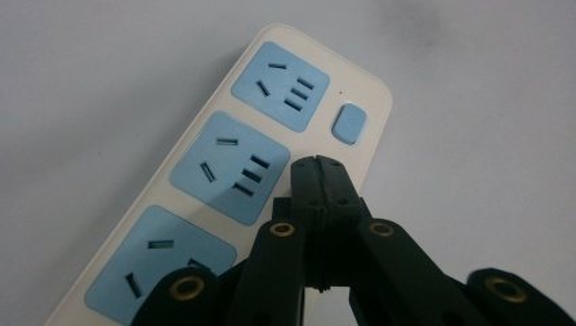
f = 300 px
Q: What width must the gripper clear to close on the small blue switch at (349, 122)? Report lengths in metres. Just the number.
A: 0.012
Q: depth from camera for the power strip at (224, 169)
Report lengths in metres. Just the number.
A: 0.108
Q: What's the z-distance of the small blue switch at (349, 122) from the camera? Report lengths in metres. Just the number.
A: 0.126
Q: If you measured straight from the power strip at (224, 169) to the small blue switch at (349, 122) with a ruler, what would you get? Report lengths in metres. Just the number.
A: 0.056
